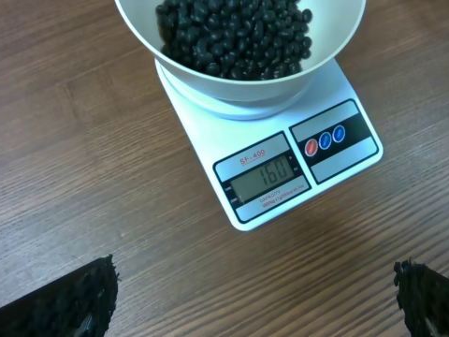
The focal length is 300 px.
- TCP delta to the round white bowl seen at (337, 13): right by 0.056 meters, up by 0.078 meters, forward by 0.193 meters
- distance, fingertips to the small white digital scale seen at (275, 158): 0.167 meters
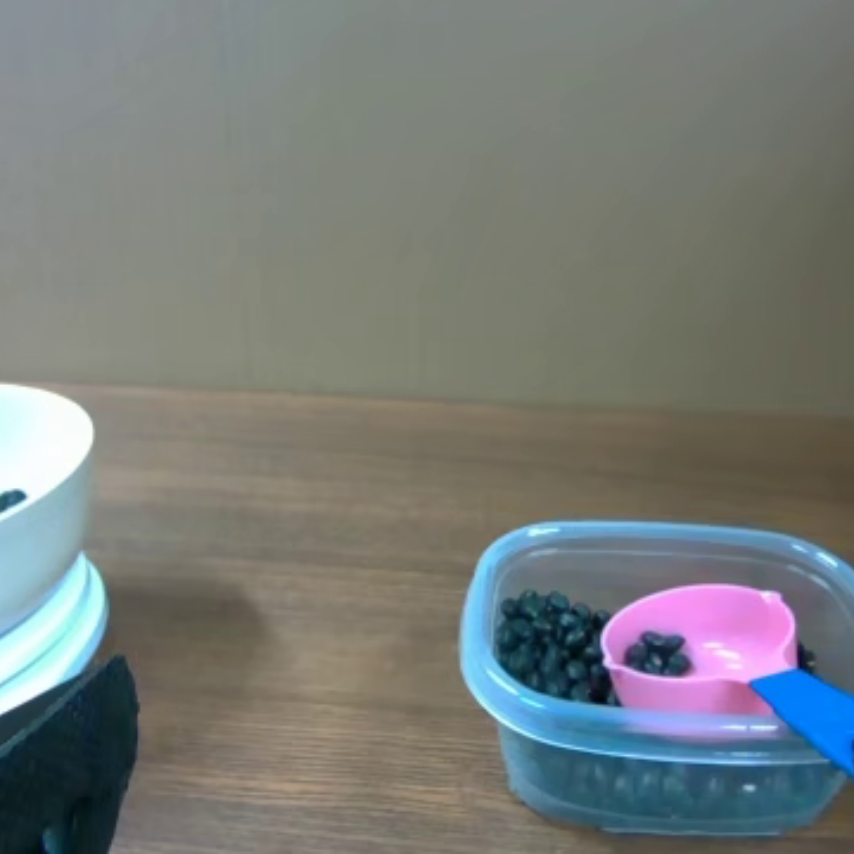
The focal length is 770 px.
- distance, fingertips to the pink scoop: 0.248 meters
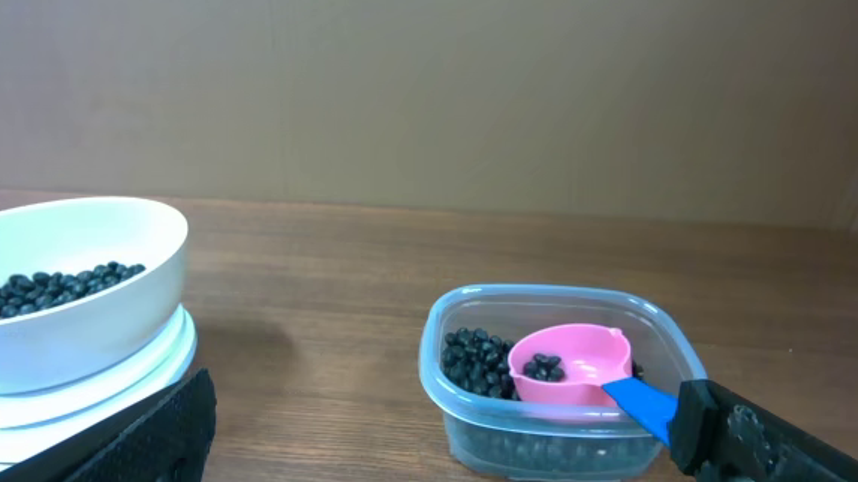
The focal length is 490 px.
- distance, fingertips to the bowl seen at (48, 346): 0.271 meters
